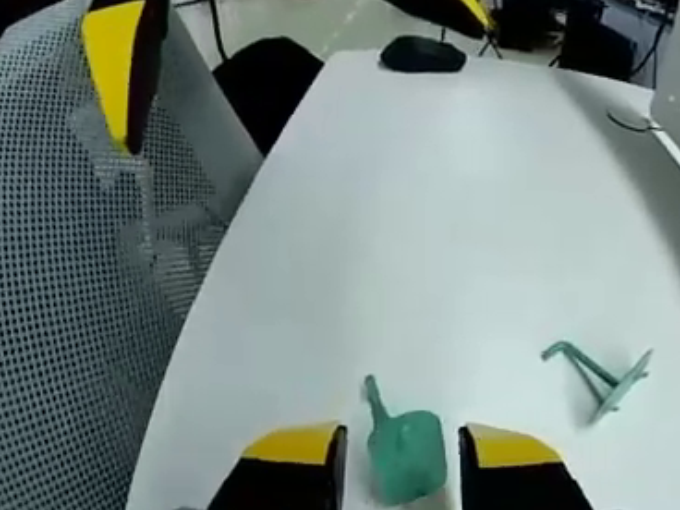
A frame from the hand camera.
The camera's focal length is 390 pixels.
the point at <577, 156> or the point at <228, 446> in front ... point at <228, 446>
depth at the point at <538, 322> (m) ... 0.172
the point at <625, 359> camera range (m) ... 0.149
the point at <316, 327> depth value (m) ... 0.183
the point at <636, 143> distance from viewpoint (m) ... 0.294
the point at <616, 359> depth estimate (m) ... 0.151
